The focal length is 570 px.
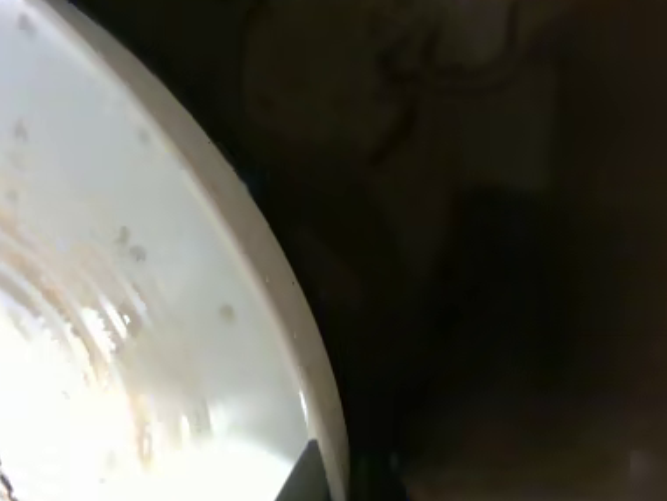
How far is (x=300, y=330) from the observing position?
0.093m

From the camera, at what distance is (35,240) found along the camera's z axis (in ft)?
0.374

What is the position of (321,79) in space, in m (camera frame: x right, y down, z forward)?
(-0.002, -0.025, 0.082)

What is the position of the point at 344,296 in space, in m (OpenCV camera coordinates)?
(0.002, 0.008, 0.092)

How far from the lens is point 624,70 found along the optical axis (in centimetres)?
6.5

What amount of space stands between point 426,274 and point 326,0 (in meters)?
0.041

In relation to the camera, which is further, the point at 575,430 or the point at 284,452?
the point at 284,452

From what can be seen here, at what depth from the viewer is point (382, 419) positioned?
0.318 feet

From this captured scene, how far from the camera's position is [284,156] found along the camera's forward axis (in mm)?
89

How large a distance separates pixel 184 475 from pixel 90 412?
25mm

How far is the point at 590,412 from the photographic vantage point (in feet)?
0.268

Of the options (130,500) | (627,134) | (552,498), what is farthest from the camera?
(130,500)

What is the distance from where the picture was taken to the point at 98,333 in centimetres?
11.6

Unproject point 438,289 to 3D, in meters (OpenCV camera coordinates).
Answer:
(0.016, 0.006, 0.085)

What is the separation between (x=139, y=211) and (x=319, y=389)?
0.045 metres

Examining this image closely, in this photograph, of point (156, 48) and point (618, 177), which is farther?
point (156, 48)

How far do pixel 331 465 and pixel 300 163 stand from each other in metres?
0.046

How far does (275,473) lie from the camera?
107 millimetres

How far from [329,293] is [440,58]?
0.130 feet

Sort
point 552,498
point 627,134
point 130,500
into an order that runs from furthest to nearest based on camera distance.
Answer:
point 130,500 > point 552,498 > point 627,134

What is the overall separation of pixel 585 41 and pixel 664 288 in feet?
0.107

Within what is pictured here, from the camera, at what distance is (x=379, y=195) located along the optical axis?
0.277 feet

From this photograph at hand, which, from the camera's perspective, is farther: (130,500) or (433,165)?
(130,500)
